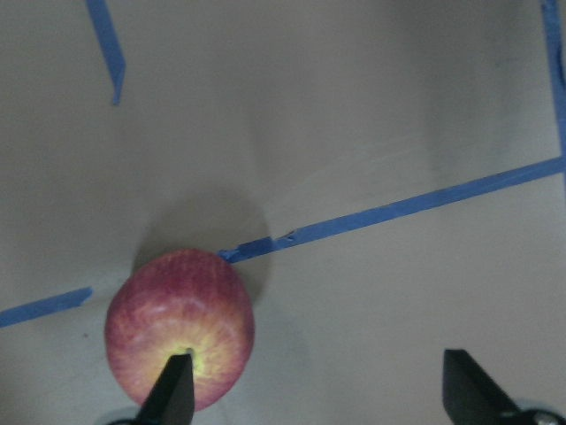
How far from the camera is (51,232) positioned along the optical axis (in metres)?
0.226

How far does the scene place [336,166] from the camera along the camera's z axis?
0.222m

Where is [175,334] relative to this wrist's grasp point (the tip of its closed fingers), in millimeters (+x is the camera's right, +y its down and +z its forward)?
(-61, -3, 25)

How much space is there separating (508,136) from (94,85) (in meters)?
0.220

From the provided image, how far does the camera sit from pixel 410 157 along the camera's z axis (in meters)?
0.223

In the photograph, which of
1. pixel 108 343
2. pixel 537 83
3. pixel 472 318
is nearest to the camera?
pixel 108 343

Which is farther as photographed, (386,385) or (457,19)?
(386,385)

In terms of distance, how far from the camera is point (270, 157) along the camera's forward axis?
8.67 inches

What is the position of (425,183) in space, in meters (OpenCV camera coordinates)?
(0.078, -0.017, 0.226)

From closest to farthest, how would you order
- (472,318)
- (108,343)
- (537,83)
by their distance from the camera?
(108,343) < (537,83) < (472,318)

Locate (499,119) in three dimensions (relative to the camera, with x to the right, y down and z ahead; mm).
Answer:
(115, -51, 220)

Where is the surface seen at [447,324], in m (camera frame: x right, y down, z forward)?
(0.097, 0.066, 0.245)

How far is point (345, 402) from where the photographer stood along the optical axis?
25.4 centimetres

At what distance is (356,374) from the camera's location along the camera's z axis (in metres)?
0.250

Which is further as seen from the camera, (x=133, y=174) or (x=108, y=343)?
(x=133, y=174)

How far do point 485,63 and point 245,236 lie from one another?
0.157 metres

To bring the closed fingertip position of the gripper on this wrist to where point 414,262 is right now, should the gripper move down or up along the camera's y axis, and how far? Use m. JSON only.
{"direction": "up", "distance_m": 0.030}

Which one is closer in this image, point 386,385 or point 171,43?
point 171,43

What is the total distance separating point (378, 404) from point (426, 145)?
0.525 ft

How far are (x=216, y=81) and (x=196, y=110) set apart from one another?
0.059ft

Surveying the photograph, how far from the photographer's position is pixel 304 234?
230 mm

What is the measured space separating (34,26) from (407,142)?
199 millimetres

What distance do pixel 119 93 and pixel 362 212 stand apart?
0.469 ft

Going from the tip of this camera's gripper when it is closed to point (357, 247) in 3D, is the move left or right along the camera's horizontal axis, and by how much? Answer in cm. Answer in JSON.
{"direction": "right", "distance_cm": 3.0}

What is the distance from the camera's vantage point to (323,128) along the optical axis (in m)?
0.218

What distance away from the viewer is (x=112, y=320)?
0.634 feet

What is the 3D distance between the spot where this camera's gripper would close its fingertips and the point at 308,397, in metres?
0.108
